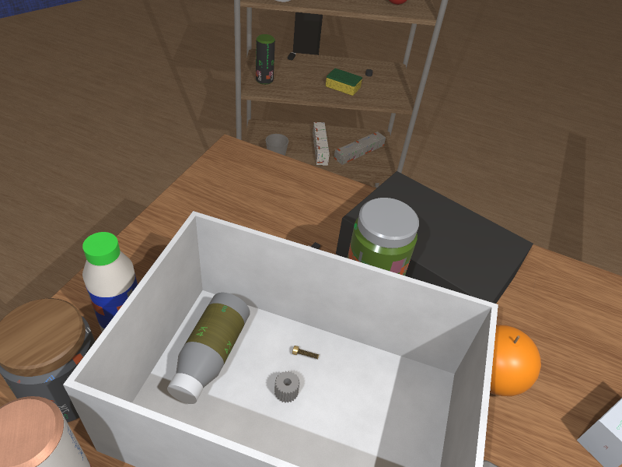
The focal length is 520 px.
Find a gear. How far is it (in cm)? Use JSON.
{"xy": [287, 386], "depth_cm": 49.8}
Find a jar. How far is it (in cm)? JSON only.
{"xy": [43, 349], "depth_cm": 41.8}
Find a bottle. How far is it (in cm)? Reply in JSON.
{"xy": [106, 275], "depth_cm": 47.8}
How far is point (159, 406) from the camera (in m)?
0.493
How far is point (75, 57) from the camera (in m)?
2.626
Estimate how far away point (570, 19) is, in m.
3.554
